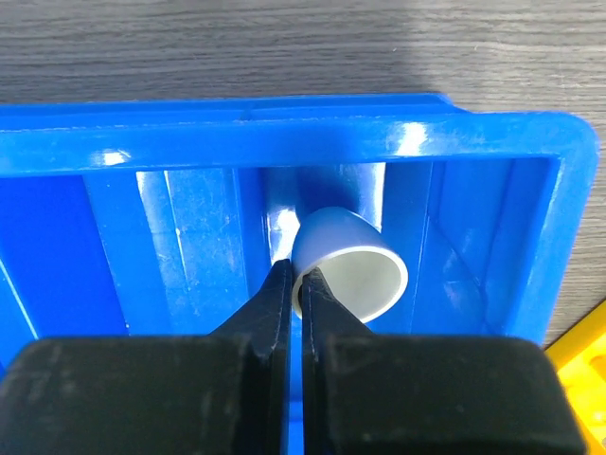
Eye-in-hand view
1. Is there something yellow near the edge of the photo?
Yes, part of a yellow object shows in the lower right corner.
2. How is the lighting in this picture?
Bright, with some shiny reflections
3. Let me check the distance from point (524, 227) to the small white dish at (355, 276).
7.0 cm
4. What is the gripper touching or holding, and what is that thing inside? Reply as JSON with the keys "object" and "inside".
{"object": "white cup-like item", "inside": "blue bin"}
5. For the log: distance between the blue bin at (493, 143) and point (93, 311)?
17.2 cm
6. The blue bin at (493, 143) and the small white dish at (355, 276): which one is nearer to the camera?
the blue bin
